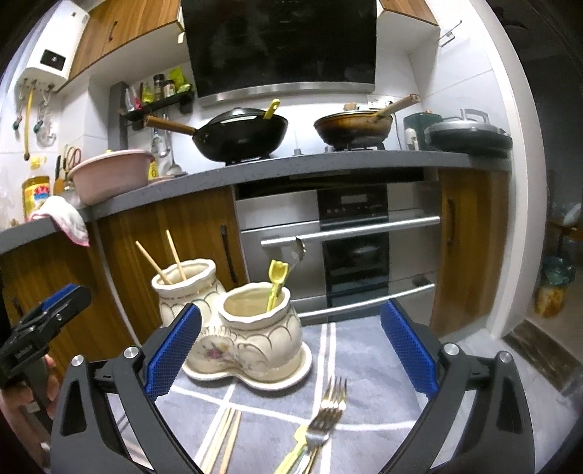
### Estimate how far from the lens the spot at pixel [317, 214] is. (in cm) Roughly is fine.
55 centimetres, roughly.

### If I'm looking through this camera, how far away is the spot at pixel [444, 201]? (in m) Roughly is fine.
0.57 metres from the camera.

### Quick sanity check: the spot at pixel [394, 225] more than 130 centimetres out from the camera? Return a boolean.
false

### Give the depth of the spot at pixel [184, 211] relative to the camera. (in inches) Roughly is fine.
Maybe 21 inches.

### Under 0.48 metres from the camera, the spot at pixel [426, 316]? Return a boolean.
false

